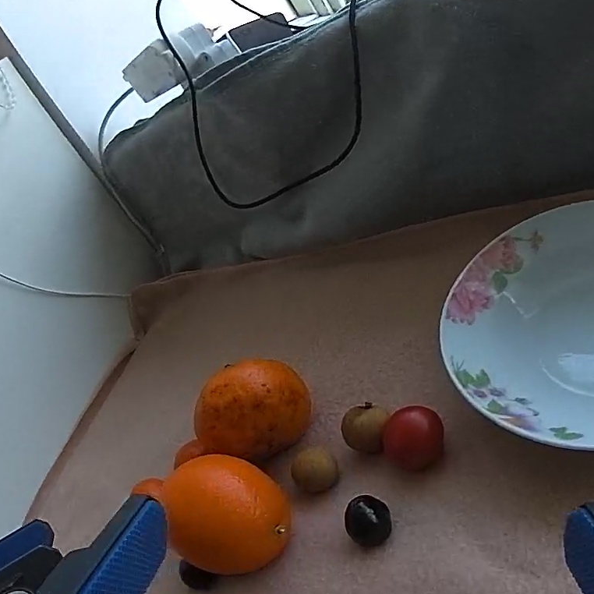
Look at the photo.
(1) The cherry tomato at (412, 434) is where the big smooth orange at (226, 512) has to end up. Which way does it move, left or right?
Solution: Right.
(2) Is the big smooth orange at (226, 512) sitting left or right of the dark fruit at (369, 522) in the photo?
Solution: Left.
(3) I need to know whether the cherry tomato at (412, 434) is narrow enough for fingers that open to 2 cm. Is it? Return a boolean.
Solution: False
